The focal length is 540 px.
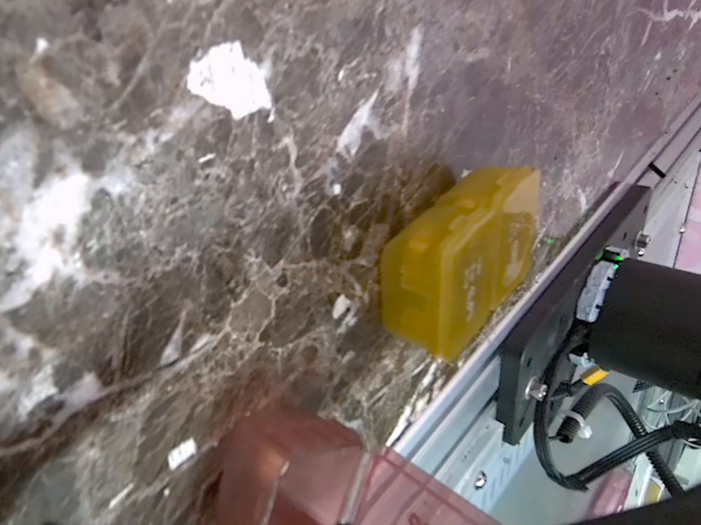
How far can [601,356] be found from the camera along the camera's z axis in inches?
13.96

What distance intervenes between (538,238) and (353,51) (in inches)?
7.54

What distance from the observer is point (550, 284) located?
0.337 m

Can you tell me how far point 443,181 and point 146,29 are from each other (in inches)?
5.17

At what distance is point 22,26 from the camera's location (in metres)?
0.071

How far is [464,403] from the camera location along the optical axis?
28.7cm

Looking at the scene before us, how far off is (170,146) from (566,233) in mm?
284

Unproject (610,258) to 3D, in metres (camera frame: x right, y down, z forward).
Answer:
(0.141, -0.003, 0.367)

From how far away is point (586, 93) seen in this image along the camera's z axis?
301 millimetres

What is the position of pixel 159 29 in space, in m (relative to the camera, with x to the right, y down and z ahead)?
(-0.034, -0.040, 0.091)

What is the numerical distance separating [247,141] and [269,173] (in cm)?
1.1

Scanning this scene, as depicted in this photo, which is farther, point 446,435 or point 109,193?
point 446,435

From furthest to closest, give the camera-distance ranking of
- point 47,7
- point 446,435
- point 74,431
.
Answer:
point 446,435 → point 74,431 → point 47,7

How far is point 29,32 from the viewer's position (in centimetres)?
7.2

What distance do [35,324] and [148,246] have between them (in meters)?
0.026

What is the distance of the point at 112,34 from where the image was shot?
84 mm

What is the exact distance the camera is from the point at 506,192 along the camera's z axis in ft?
0.606

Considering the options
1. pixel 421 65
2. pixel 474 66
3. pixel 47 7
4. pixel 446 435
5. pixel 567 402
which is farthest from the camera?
pixel 567 402

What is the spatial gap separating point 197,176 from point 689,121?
52.6 centimetres

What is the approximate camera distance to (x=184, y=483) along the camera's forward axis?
13.1 centimetres

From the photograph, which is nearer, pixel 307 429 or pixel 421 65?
pixel 307 429

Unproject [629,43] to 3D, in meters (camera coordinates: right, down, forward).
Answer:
(0.139, -0.110, 0.336)

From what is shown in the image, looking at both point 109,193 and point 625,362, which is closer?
point 109,193
